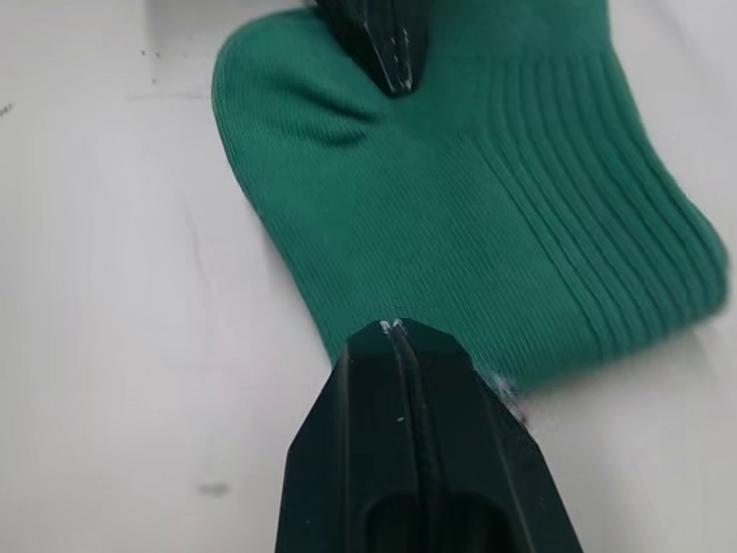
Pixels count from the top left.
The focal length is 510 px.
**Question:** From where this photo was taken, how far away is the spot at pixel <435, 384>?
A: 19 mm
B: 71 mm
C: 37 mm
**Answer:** B

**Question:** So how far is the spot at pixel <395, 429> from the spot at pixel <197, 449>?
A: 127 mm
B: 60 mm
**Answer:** B

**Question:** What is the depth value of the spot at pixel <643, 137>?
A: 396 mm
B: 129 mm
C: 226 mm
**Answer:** B

